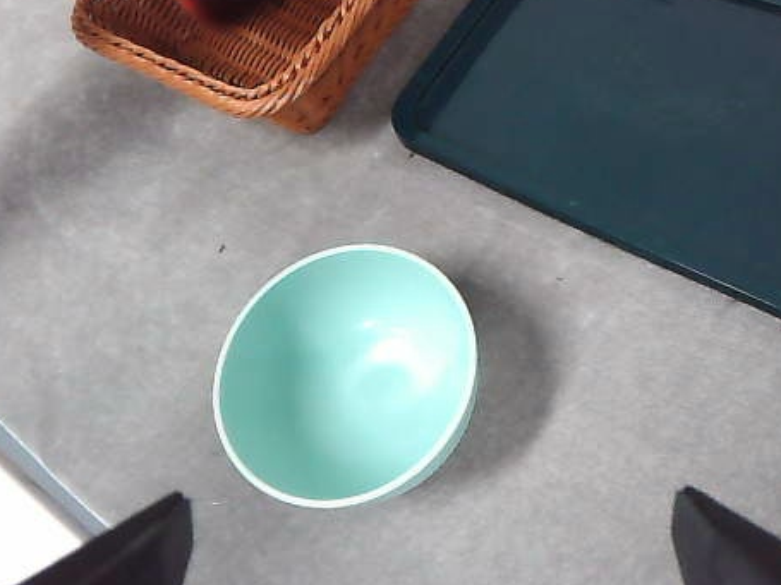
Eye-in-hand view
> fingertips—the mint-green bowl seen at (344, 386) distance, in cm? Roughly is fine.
27 cm
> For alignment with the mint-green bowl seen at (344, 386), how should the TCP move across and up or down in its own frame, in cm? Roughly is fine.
left by 4 cm; down by 9 cm
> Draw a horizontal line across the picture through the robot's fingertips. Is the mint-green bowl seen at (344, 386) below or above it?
above
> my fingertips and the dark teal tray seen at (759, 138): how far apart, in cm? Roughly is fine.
32 cm
